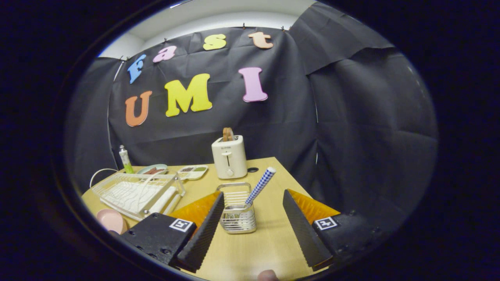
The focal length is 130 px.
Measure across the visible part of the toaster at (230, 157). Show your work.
Actual size ≈ 12.6 cm
Edge pixels: (213, 160), (245, 155)
Size in the image = √((245 − 213)² + (160 − 155)²) = 32 px
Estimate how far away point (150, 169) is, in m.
0.565
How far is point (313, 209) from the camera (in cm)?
8.9
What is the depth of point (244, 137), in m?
0.816
